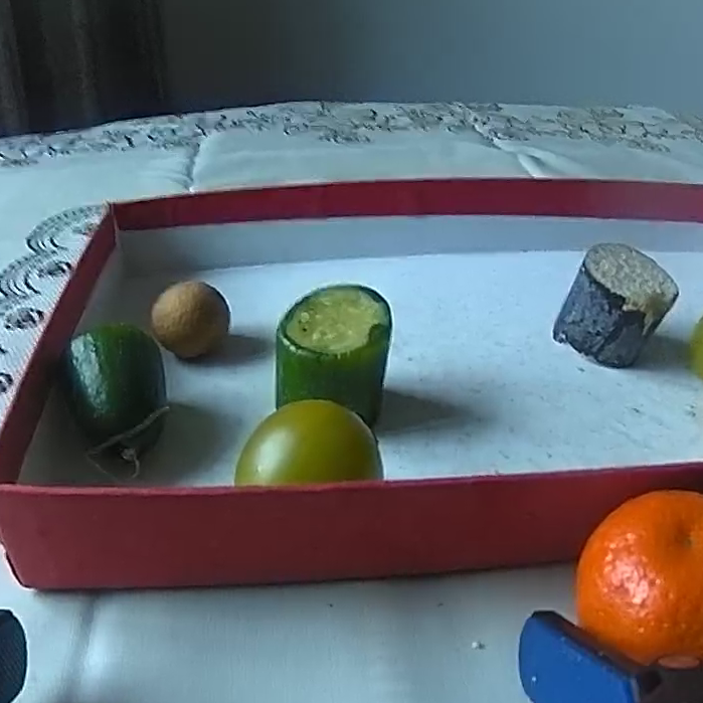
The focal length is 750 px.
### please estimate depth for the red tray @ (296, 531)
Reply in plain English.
Maybe 6.3 in.

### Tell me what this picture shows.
A shallow red-edged box on a patterned white tablecloth holds green cucumber-like pieces, round fruits and a short piece of a branch, with an orange citrus fruit in front of it by the gripper.

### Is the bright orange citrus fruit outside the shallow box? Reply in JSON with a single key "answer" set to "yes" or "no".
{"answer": "yes"}

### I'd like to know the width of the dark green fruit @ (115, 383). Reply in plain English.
That'd be about 1.1 in.

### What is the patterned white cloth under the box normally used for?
Covering and protecting a table

